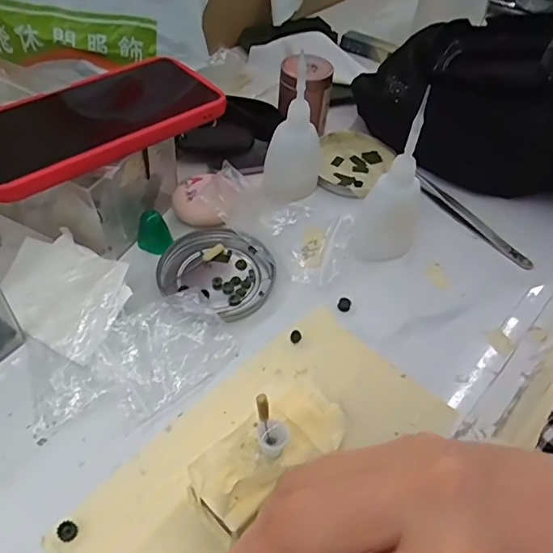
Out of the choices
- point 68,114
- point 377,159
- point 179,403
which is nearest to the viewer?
point 179,403

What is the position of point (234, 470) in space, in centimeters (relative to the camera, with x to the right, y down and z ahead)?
(-2.0, 9.1, 23.5)

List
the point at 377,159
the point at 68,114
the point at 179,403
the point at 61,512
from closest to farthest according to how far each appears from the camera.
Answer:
the point at 61,512 < the point at 179,403 < the point at 377,159 < the point at 68,114

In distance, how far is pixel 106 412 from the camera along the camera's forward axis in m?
0.279

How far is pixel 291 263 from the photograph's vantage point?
0.361m

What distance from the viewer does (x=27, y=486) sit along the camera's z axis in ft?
0.846

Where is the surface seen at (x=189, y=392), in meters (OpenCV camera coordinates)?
(-0.051, 0.068, 0.293)

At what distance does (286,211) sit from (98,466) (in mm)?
223

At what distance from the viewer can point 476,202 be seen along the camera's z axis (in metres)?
0.413

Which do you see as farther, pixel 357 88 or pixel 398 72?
pixel 357 88

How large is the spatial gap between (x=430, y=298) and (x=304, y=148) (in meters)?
0.147

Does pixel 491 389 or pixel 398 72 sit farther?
pixel 398 72

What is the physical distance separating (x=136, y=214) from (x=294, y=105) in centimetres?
13.9

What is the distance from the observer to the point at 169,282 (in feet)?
1.127

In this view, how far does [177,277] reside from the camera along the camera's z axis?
34.9 cm

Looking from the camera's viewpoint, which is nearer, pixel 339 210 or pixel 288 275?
pixel 288 275

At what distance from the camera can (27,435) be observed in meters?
0.273

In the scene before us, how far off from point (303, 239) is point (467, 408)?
16.3cm

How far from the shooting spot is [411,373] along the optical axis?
0.313m

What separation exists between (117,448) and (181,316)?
0.082m

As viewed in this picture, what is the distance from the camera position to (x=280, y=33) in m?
0.572

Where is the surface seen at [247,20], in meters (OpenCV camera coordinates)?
(-0.032, -0.283, 0.552)

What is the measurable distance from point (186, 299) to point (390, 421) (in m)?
0.147
